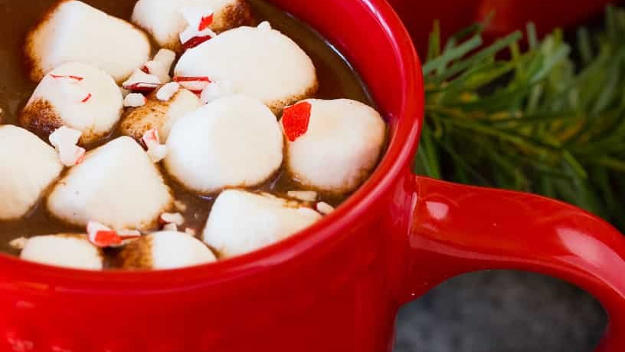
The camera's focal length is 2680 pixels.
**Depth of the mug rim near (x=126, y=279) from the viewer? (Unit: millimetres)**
Estimated at 355mm.

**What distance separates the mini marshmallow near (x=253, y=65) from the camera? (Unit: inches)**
15.8in or so.

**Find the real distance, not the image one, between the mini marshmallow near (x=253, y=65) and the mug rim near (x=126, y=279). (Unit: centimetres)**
It's about 5.8cm.

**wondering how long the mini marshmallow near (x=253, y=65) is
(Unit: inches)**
About 0.8in.

